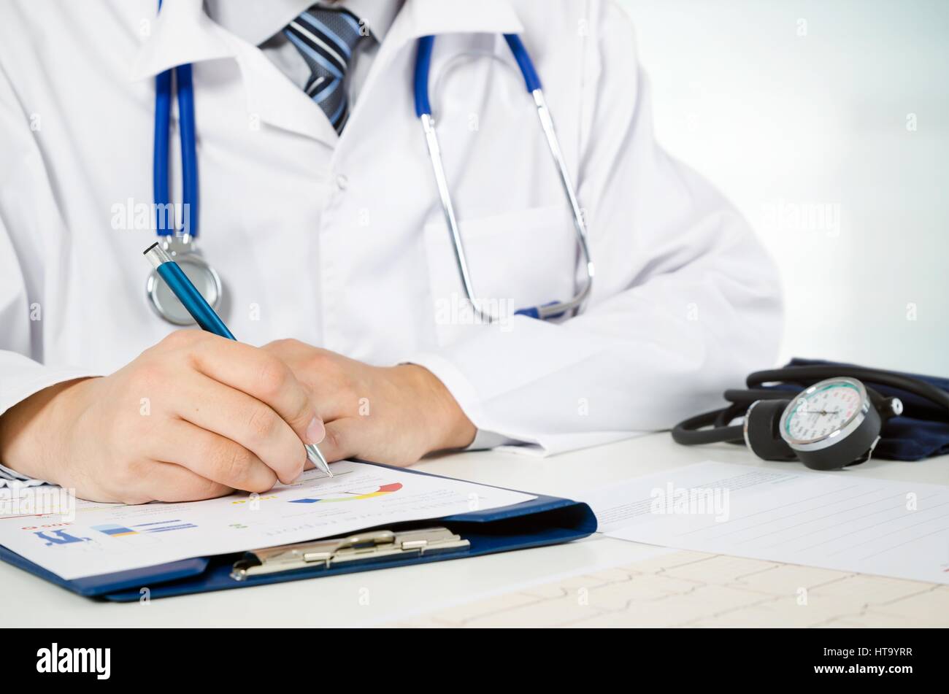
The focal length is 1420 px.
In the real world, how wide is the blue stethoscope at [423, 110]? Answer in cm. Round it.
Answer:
Around 25cm across.
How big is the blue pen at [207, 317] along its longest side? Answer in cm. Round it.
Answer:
I'd guess 14cm.
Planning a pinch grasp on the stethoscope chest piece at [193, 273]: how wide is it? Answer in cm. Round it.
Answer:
Around 4cm across.
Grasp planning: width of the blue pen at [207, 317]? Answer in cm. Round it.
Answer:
1cm
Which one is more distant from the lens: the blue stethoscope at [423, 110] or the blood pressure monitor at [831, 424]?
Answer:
The blue stethoscope is more distant.
